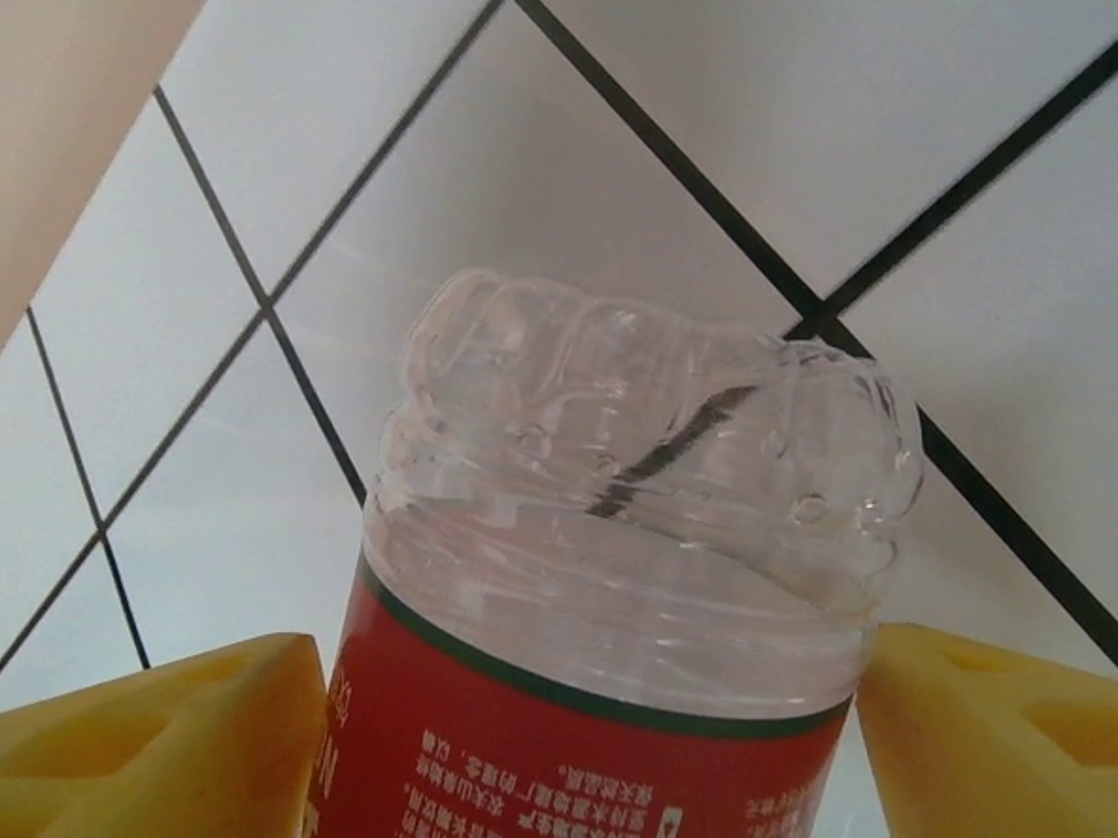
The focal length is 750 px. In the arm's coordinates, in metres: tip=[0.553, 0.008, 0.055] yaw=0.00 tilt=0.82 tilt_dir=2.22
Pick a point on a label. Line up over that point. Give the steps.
Label: at (450, 742)
Where the gripper would land: (590, 668)
Error right in the image ≈ 0.002 m
Error up in the image ≈ -0.002 m
Image right, in the arm's axes = (cos(yaw), sin(yaw)) = (cos(0.00), sin(0.00)) = (1.000, 0.000)
Image up, in the arm's axes = (-sin(yaw), cos(yaw)) = (0.000, 1.000)
Move = error right * image right + error up * image up = 0.002 * (1.000, 0.000) + (-0.002) * (0.000, 1.000) = (0.002, -0.002) m
Target = tip + move = (0.553, 0.008) + (0.002, -0.002) = (0.555, 0.006) m
Length of the move = sqrt(0.002^2 + (-0.002)^2) = 0.003 m
Lined up before the move (within 0.02 m)? 0.003 < 0.02, so yes
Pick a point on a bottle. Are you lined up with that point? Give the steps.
Bottle: at (512, 587)
Where the gripper would land: (590, 668)
Error right in the image ≈ 0.005 m (measured parallel to the ground, though from here the point appears left of the landing spot)
Error up in the image ≈ 0.012 m
Image right, in the arm's axes = (cos(yaw), sin(yaw)) = (cos(0.00), sin(0.00)) = (1.000, 0.000)
Image up, in the arm's axes = (-sin(yaw), cos(yaw)) = (0.000, 1.000)
Move = error right * image right + error up * image up = 0.005 * (1.000, 0.000) + 0.012 * (0.000, 1.000) = (0.005, 0.012) m
Target = tip + move = (0.553, 0.008) + (0.005, 0.012) = (0.558, 0.020) m
Length of the move = sqrt(0.005^2 + 0.012^2) = 0.013 m
Lined up (within 0.02 m)? 0.013 < 0.02, so yes
